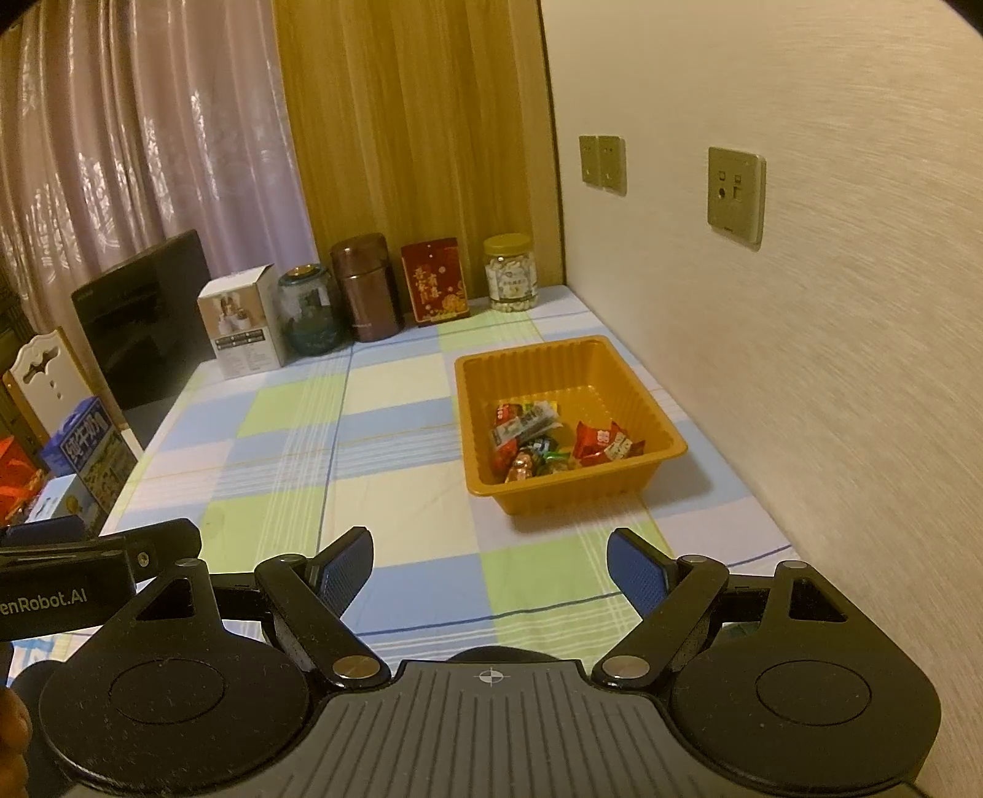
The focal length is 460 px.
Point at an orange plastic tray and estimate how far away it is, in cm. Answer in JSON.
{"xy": [595, 389], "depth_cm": 63.5}
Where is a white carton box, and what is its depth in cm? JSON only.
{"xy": [237, 306], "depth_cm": 74.4}
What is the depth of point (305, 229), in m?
1.519
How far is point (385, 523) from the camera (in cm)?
48.6
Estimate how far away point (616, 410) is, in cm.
57.1
